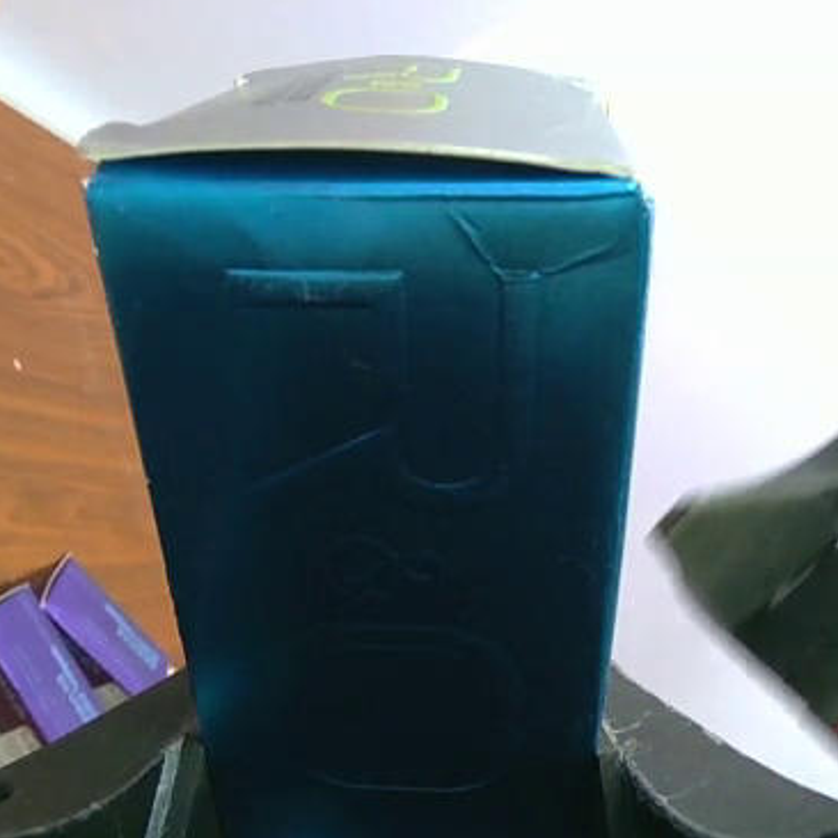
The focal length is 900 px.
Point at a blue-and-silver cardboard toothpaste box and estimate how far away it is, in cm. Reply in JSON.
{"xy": [374, 264], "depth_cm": 6.2}
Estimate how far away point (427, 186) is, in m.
0.060
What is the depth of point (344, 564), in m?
0.075
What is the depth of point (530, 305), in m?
0.064
